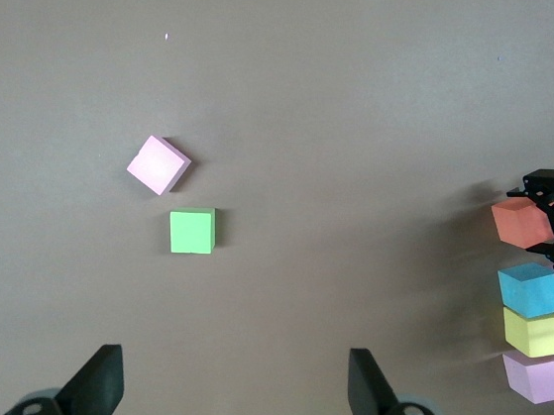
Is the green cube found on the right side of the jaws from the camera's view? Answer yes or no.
No

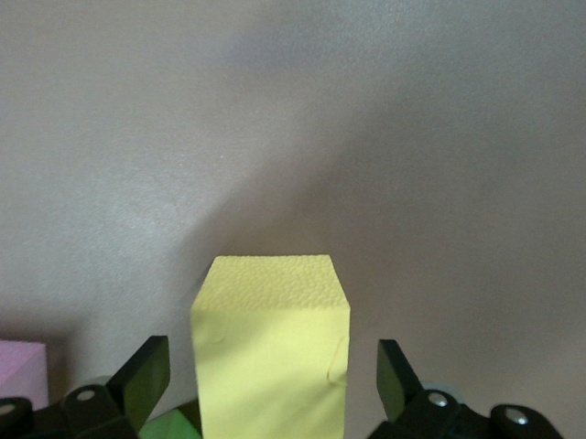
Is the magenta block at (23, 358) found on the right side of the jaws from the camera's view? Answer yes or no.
No

